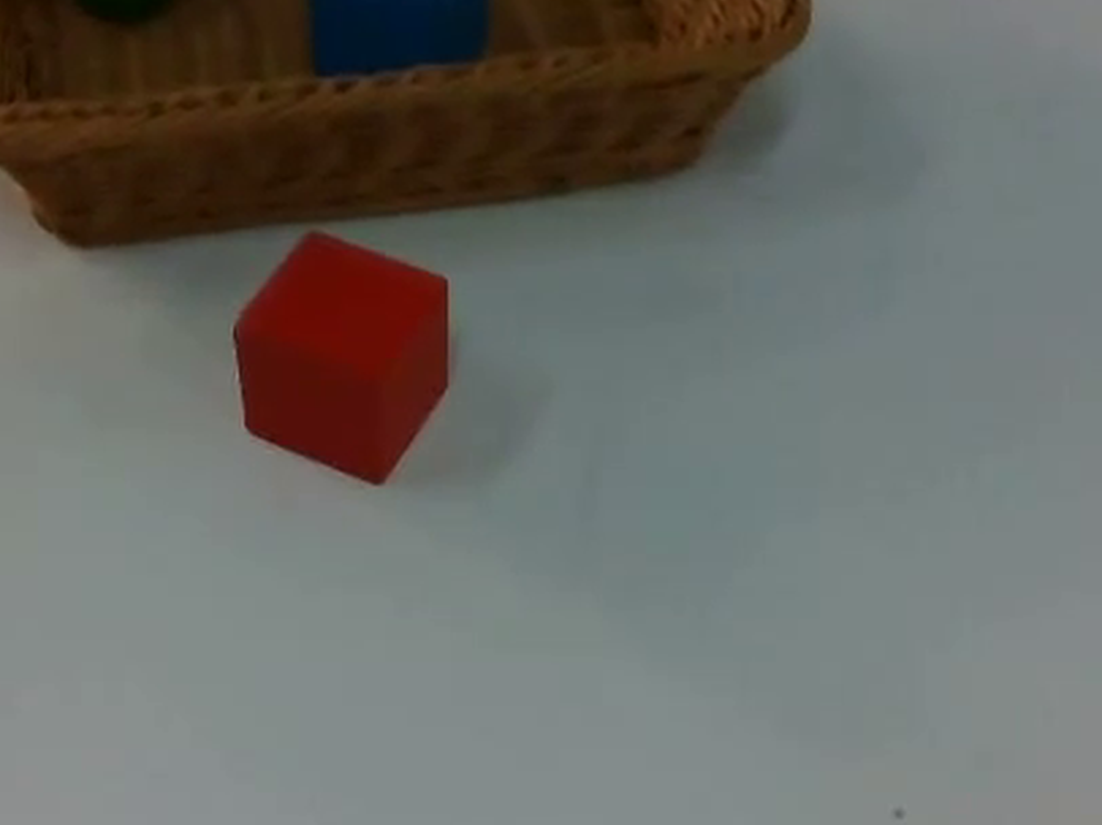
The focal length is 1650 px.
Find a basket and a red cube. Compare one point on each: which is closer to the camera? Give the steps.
Basket: pixel (348, 147), depth ≈ 54.8 cm
Red cube: pixel (343, 354), depth ≈ 47.8 cm
Compare the depths: 47.8 < 54.8
Closer to the camera: red cube
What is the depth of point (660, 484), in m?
0.510
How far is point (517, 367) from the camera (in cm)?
54.2
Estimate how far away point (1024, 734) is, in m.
0.452
